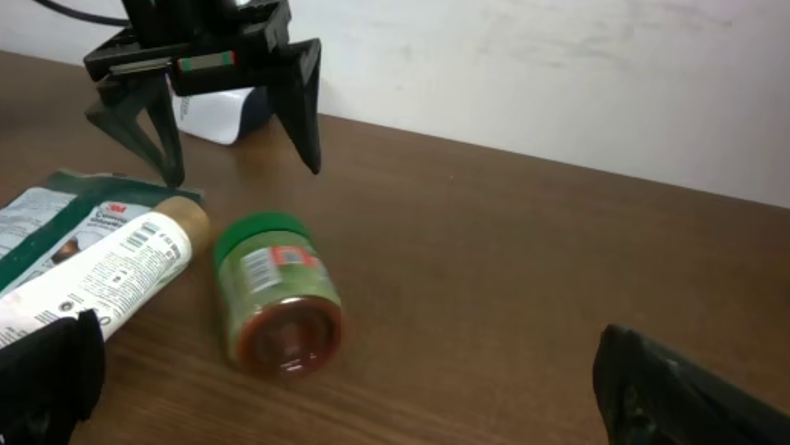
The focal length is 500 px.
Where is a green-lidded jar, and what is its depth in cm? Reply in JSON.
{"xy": [284, 315], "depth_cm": 26.2}
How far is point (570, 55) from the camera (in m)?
0.549
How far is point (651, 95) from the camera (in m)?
0.543
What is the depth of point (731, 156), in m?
0.549
